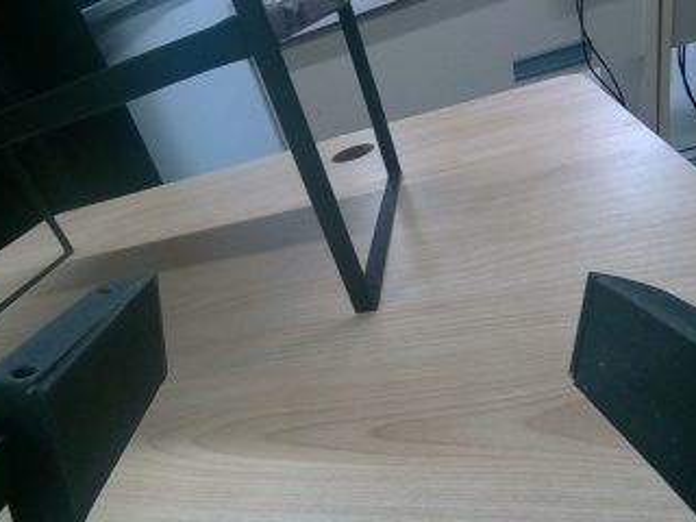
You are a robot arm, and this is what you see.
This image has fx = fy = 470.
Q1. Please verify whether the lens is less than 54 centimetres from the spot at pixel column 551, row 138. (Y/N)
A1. Y

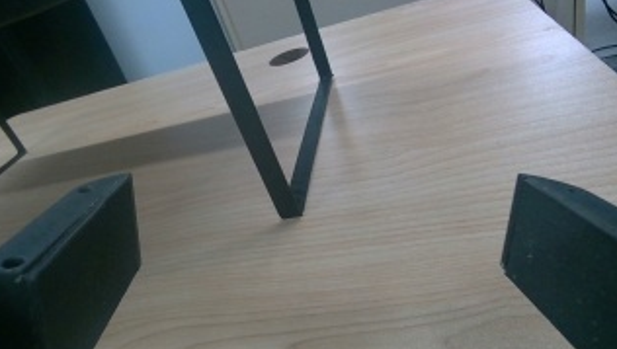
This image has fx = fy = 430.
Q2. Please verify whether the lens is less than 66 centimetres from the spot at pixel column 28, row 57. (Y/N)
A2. N

